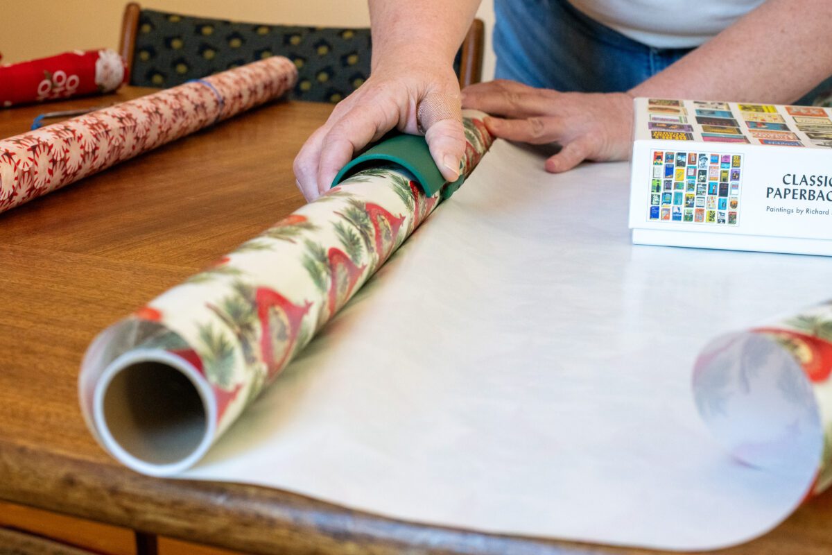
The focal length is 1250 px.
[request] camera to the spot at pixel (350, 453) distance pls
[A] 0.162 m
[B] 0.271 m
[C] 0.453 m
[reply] [C] 0.453 m
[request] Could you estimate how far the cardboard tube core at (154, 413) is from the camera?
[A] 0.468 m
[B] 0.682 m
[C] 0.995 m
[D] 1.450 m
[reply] [A] 0.468 m
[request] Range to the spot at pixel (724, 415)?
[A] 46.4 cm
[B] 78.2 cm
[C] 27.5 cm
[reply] [A] 46.4 cm
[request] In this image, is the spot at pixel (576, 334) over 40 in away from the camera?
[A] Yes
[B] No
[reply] [B] No
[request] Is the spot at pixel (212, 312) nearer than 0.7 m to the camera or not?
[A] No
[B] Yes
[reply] [B] Yes
